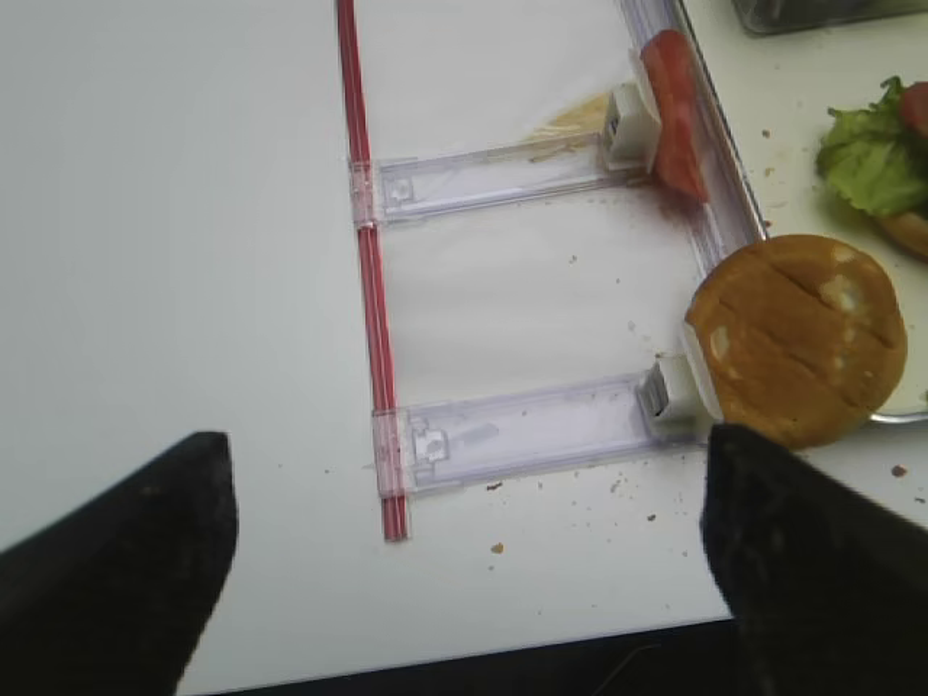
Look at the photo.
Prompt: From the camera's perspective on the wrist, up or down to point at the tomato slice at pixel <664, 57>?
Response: Up.

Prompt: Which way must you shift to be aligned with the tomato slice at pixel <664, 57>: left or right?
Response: Right.

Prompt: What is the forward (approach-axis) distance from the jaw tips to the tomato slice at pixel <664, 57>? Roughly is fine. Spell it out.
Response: Two hundred fifty-one millimetres.

